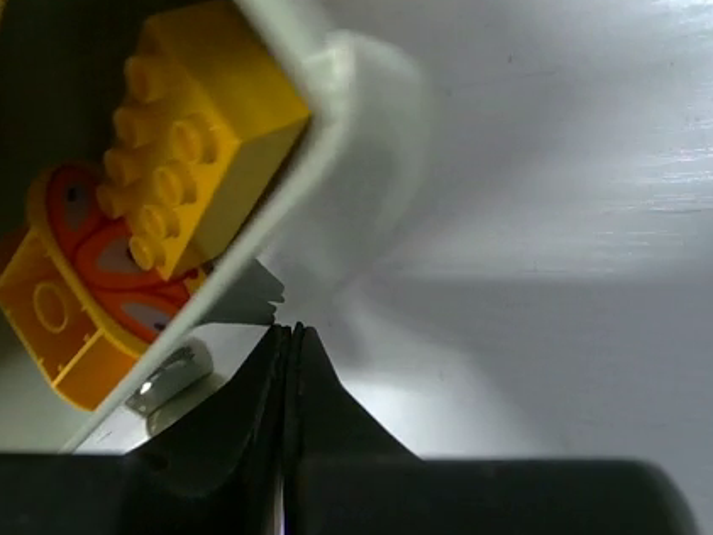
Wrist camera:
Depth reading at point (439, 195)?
Point (439, 195) has a depth from the camera of 6.4 inches.
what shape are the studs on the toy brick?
round, short cylinders
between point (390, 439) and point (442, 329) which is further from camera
As for point (390, 439) and point (442, 329), the farther away is point (442, 329).
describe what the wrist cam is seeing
A dark gripper is at the edge of a white container holding yellow and orange toy bricks, with a pale, shiny surface beside it.
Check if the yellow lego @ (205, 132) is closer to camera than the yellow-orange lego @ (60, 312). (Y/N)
Y
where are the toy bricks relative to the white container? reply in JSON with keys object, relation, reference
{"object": "toy bricks", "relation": "in", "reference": "white container"}
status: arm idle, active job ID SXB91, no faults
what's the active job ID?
SXB91
